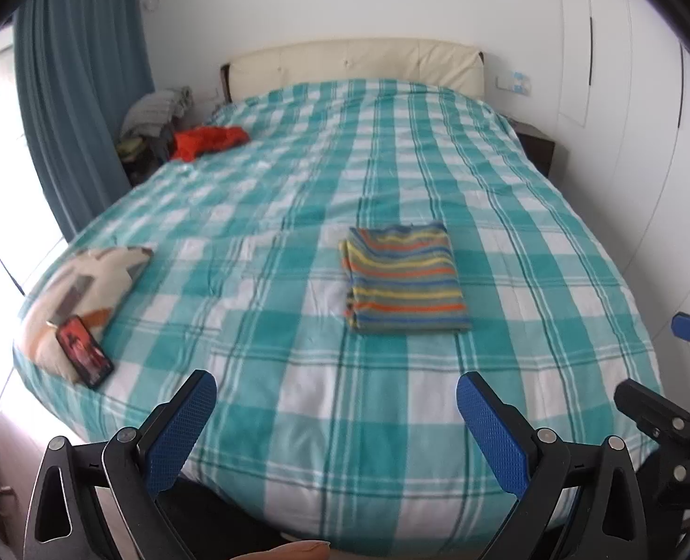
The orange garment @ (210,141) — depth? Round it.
It's 122 cm away.
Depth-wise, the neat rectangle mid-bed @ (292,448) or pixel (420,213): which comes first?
The closer one is the neat rectangle mid-bed @ (292,448).
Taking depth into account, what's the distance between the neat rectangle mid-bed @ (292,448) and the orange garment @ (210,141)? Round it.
Just about 144 cm.
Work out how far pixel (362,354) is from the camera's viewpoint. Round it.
Close to 41 cm.
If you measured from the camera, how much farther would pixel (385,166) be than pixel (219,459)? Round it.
It's 59 cm deeper.
